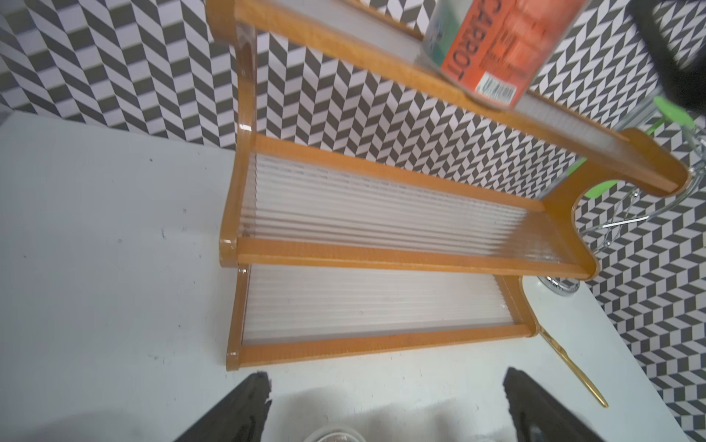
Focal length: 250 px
Could you estimate how far the container at column 491, row 42 is from the fingertips of the gripper? In centimetres, please. No need to be exact.
19
